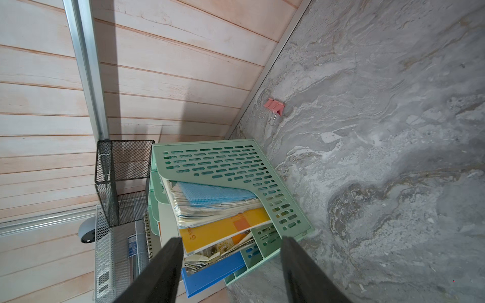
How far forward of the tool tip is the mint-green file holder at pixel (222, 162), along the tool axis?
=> 26.6 centimeters
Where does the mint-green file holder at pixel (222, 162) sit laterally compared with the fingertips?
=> left 2.6 centimeters
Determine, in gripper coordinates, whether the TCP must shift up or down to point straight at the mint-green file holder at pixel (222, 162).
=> down
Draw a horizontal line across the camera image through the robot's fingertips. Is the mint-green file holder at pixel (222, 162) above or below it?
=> above
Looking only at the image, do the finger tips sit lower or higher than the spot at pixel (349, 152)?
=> lower
